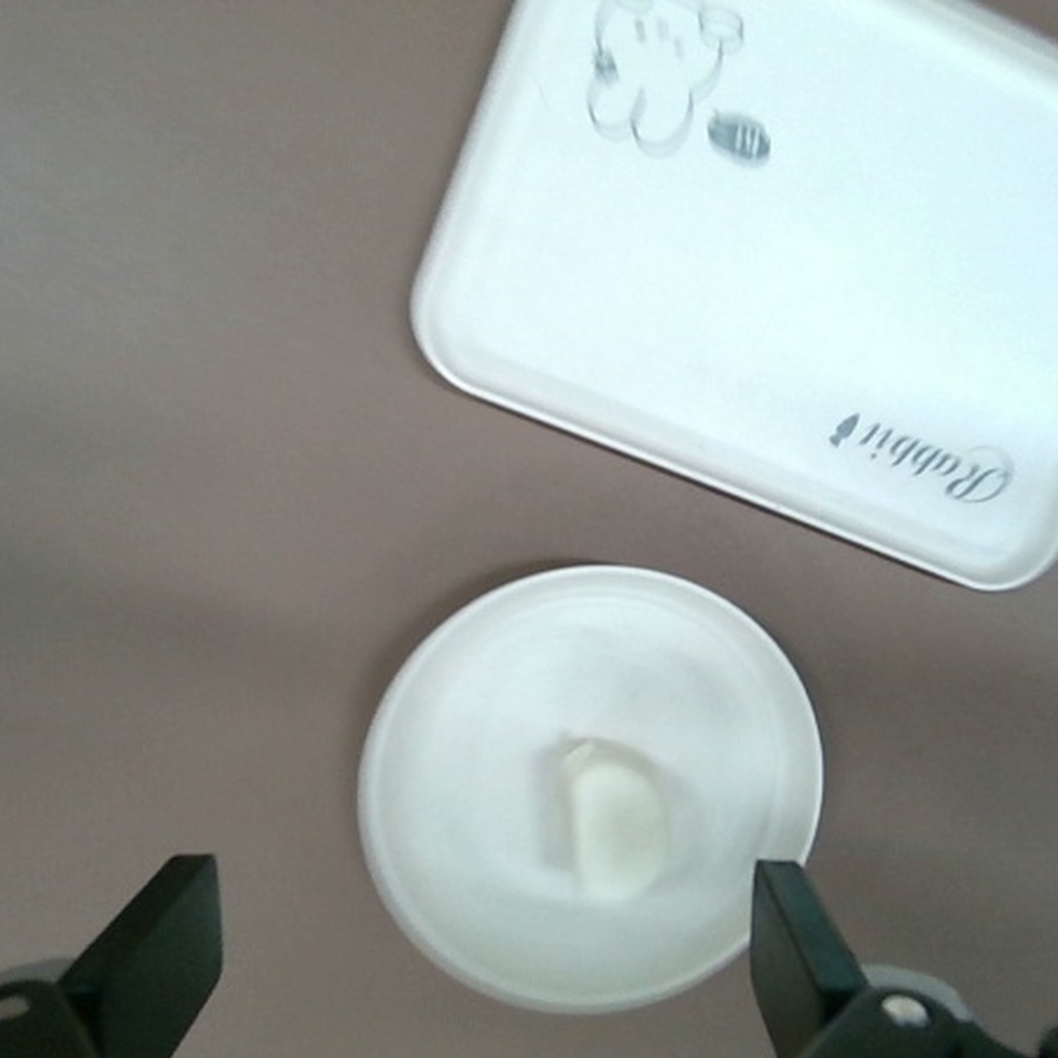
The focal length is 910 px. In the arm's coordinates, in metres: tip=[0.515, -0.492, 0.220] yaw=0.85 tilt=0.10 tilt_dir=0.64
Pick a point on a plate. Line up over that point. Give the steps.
Plate: pixel (589, 753)
Going straight down, the gripper lands at: (466, 663)
Gap right in the image: about 0.052 m
Gap up in the image: about -0.042 m
Image right, in the arm's axes = (cos(yaw), sin(yaw)) = (cos(0.85), sin(0.85)) = (0.660, 0.751)
Image up, in the arm's axes = (-sin(yaw), cos(yaw)) = (-0.751, 0.660)
Move = gap right * image right + gap up * image up = 0.052 * (0.660, 0.751) + (-0.042) * (-0.751, 0.660) = (0.066, 0.011) m
Goal = tip + move = (0.515, -0.492) + (0.066, 0.011) = (0.581, -0.481) m
Length of the move = sqrt(0.066^2 + 0.011^2) = 0.067 m
Already lined up (within 0.02 m)? 0.067 >= 0.02, so no
